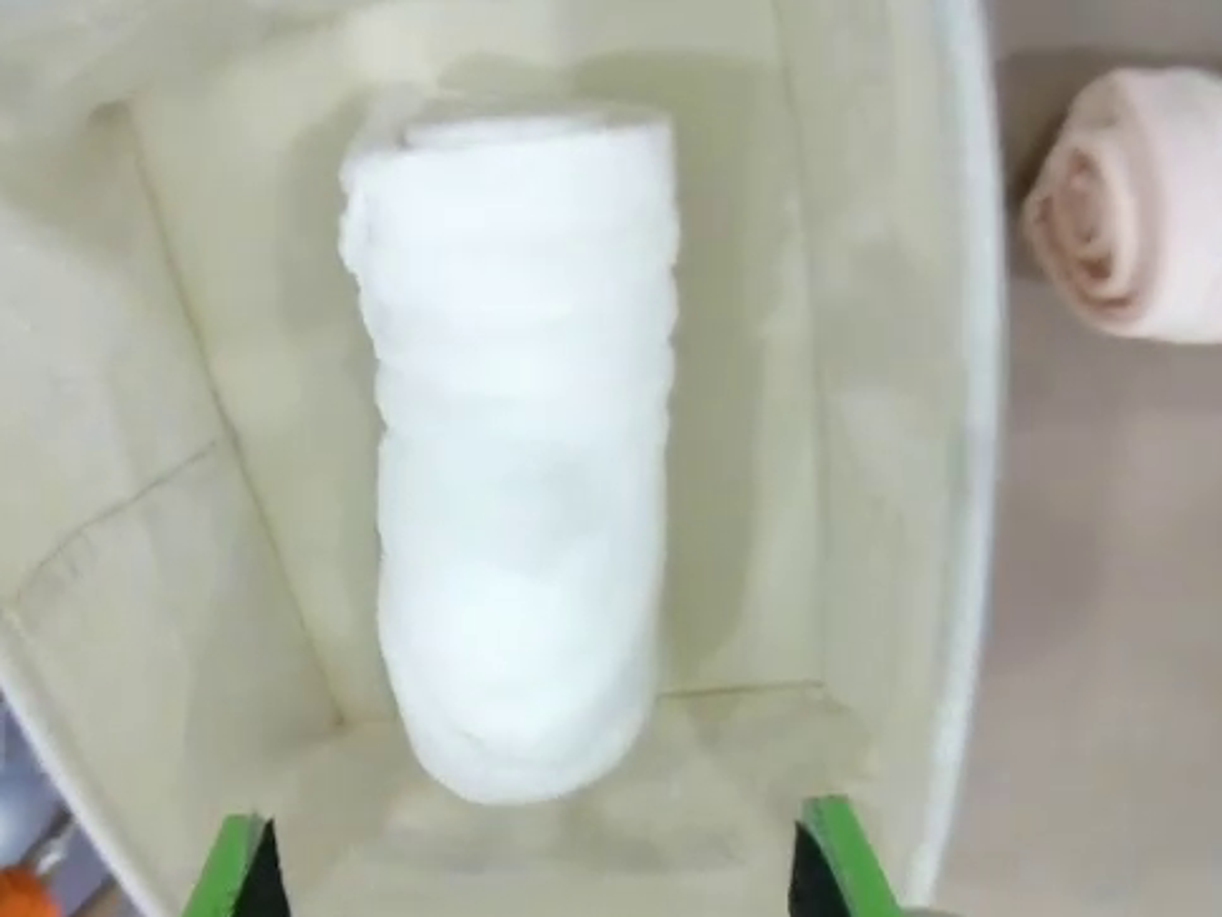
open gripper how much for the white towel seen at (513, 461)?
Around 2.9 inches, I'd say.
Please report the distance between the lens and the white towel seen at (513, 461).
Roughly 8.6 inches from the viewpoint.
